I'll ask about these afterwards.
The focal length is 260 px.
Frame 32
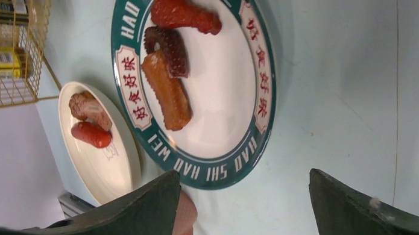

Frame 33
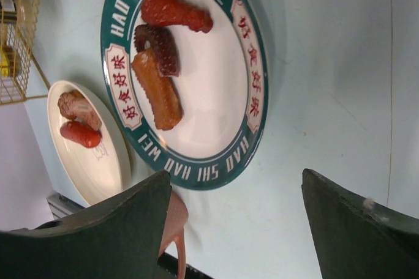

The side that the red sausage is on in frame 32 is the left.
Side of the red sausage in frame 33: left.
